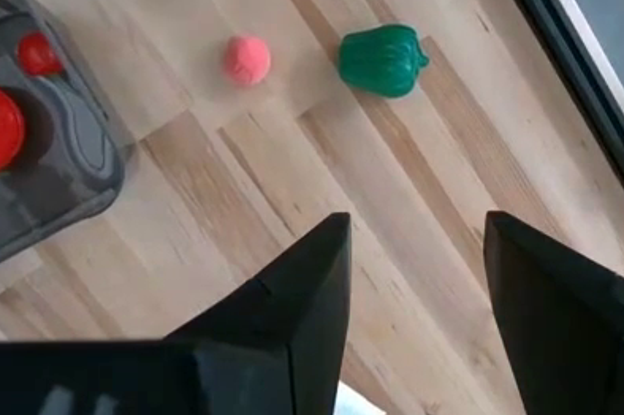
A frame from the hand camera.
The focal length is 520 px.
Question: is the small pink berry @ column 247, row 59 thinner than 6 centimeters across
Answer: yes

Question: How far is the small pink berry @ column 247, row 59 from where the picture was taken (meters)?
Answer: 0.321

